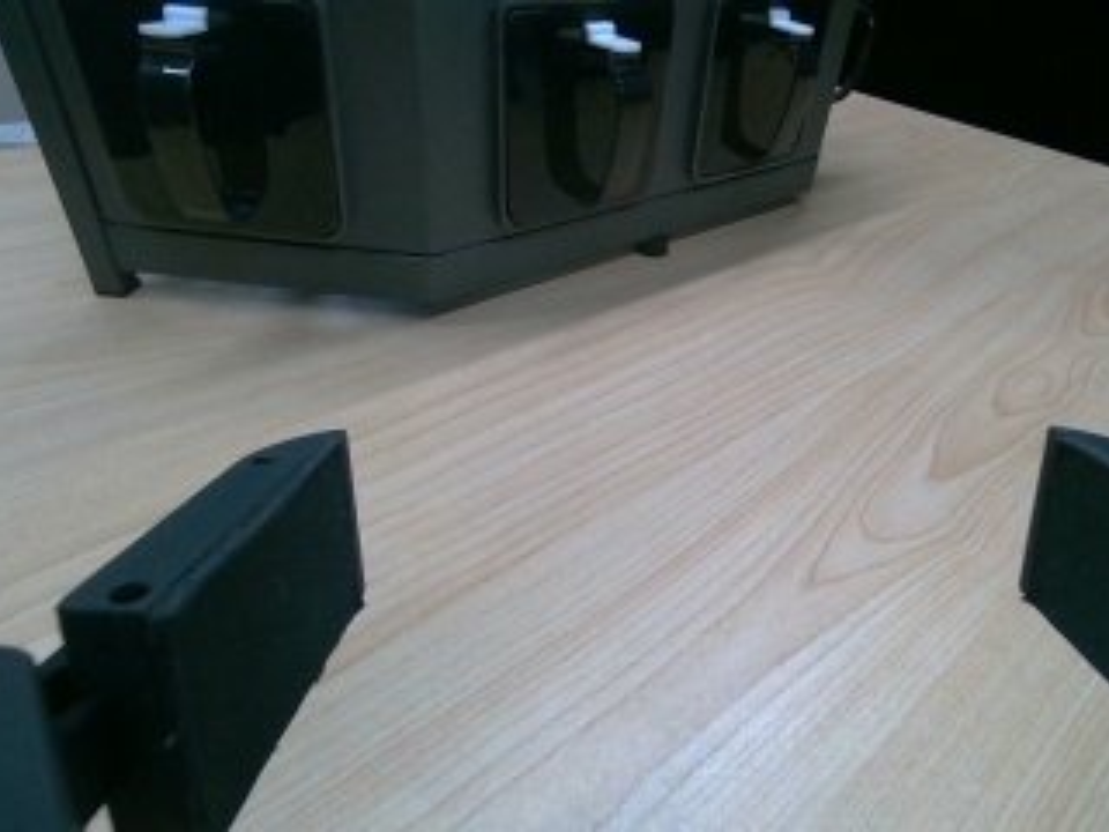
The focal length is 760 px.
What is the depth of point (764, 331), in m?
0.33
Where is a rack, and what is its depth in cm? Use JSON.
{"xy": [410, 105], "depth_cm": 25.8}
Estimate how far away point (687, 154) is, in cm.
36.2
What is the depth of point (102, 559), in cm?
20.1
